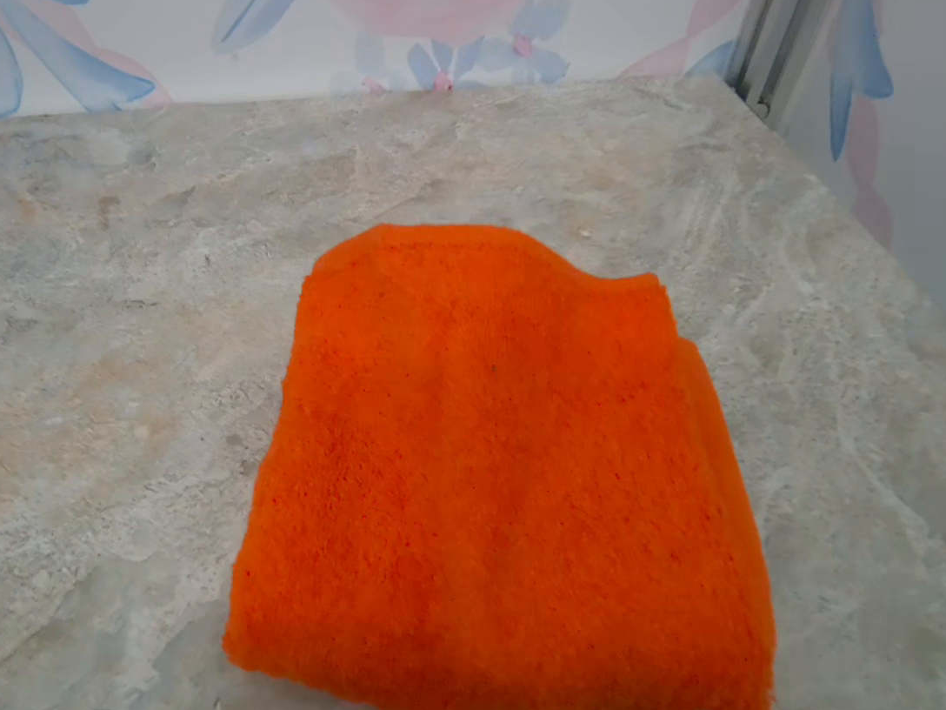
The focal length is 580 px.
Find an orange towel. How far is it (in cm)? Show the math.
Position in the image: (501, 480)
Edge pixels: (260, 468), (744, 485)
Size in pixels = sqrt((744 - 260)^2 + (485 - 468)^2) = 484 px
Real size: about 13.7 cm
Distance = focal length * real size / size in pixels = 580 * 13.7 / 484 = 16.4 cm
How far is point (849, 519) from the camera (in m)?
0.184
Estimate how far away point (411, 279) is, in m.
0.176
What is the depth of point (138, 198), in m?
0.311
